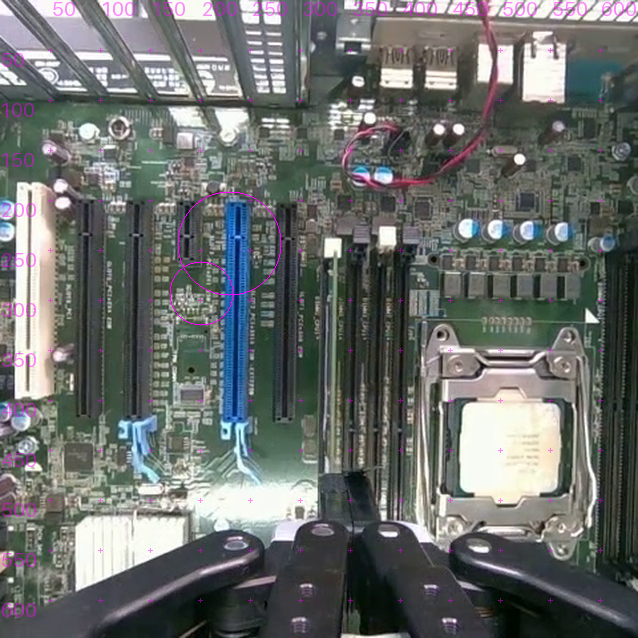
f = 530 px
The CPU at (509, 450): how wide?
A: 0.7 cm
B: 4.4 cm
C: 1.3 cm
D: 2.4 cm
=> B
